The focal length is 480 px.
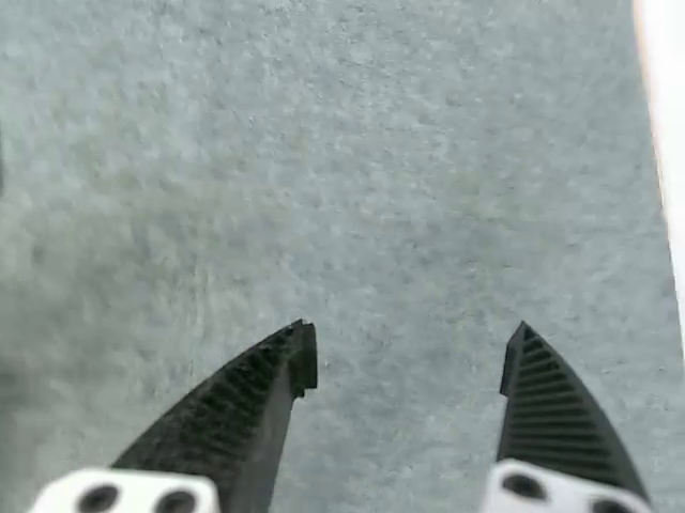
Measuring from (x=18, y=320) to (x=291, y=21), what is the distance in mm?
265

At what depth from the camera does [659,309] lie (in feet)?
1.363

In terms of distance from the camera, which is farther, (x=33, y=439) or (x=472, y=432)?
(x=472, y=432)

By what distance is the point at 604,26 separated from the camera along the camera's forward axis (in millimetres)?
426

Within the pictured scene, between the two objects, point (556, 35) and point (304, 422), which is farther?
point (556, 35)

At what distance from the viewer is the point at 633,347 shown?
40.4 centimetres

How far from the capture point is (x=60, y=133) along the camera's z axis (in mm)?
300

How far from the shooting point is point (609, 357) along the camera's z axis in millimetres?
397

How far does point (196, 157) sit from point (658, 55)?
41.0 cm

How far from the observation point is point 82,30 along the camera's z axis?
31.0 cm

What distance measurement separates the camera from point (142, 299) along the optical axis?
0.304 metres

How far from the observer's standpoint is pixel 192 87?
325mm

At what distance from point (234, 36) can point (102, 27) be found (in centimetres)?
8.4

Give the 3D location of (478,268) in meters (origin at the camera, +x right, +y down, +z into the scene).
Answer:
(0.109, 0.015, 0.372)

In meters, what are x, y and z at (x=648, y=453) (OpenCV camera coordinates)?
(0.256, 0.167, 0.398)

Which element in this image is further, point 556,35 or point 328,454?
point 556,35

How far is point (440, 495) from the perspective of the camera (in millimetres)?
346

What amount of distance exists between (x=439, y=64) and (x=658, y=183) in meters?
0.223

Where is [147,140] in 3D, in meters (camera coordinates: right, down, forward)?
(-0.122, -0.070, 0.314)

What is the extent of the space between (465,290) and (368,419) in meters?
0.119

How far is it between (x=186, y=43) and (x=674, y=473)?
1.675 ft
